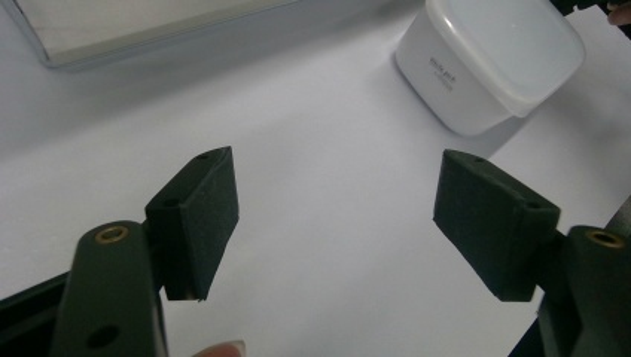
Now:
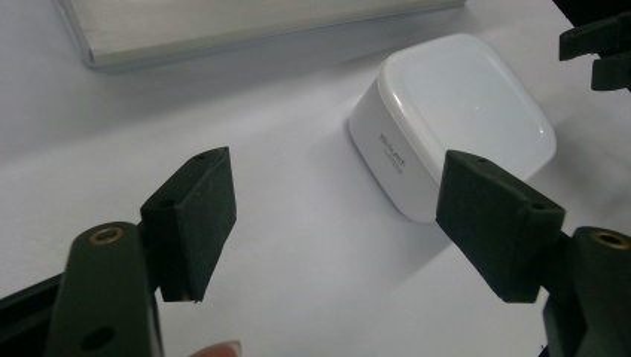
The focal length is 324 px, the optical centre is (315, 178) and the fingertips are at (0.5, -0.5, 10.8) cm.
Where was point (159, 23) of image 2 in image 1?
[117, 13]
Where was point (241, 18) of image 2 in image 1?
[205, 0]
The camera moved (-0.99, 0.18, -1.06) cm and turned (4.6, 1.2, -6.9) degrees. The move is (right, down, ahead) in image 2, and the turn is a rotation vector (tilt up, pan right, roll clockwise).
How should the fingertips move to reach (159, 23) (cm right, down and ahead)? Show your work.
Same point in image 1: (117, 13)
Lens distortion: small
With the camera's turn undone = (117, 13) rotated by (-4.6, -1.2, 6.9) degrees = (135, 21)
Disparity in x = 135 - 159 = -24 px
Pixels from centre = 135 - 315 = -180 px
Depth = (focal length * move right - pixels from centre * move ahead) / disparity = (324 * (-0.99) - (-180) * (-1.06)) / (-24) = (-320.76 - 190.8) / (-24) = -511.56 / (-24) = 21.3 cm
Right of the camera ~ -10.3 cm
Down from the camera ~ -10.4 cm
From the fingertips = (right, down, depth) - fingertips = (-10.3, -10.4, 21.3) - (0.5, -0.5, 10.8) = (-10.8, -9.9, 10.5) cm
Would closing now pinch that exact spot? no
